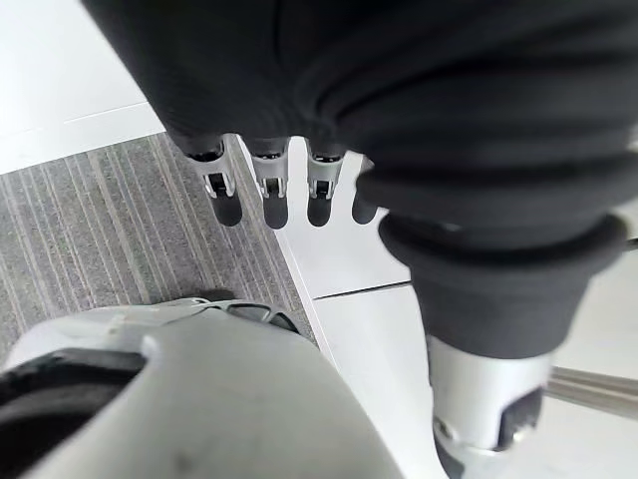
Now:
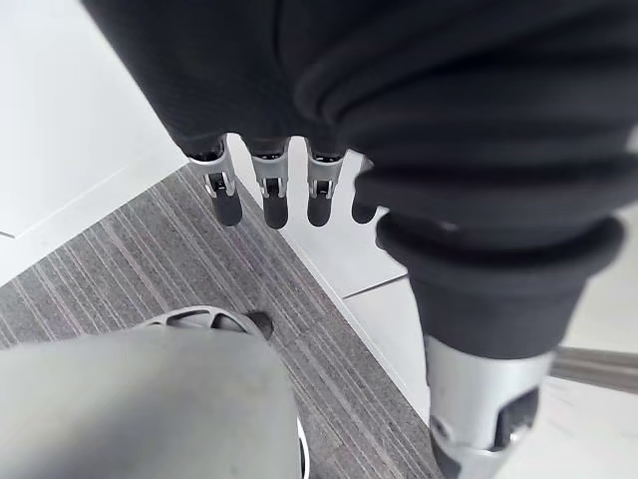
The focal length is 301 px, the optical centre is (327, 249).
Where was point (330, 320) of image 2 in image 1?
[294, 318]
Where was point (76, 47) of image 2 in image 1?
out of view
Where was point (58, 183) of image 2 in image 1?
[61, 99]
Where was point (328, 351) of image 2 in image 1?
hidden
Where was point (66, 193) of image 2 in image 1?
[65, 112]
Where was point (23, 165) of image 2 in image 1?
[33, 69]
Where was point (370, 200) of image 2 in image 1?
on the gripper
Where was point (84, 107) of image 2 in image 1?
hidden
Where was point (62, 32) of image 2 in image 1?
out of view
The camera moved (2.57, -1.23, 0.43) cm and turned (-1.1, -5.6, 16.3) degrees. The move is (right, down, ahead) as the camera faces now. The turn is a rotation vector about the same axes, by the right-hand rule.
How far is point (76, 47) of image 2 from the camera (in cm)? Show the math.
In image 1: out of view, so can't triangulate
Estimated depth ≈ 30.3 cm
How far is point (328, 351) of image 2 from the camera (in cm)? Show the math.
In image 1: hidden, so can't triangulate
Estimated depth ≈ 60.4 cm
